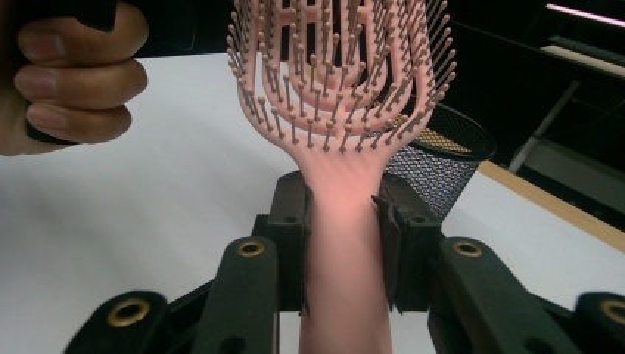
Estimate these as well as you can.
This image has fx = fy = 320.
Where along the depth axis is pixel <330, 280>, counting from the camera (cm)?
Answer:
8.0
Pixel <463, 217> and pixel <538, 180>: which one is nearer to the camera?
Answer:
pixel <463, 217>
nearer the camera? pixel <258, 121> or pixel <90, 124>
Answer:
pixel <258, 121>
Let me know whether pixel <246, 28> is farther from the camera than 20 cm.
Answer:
No.
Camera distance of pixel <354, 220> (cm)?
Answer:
8.7
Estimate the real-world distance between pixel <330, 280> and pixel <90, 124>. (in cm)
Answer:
13.3
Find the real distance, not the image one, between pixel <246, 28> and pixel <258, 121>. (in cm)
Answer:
3.4
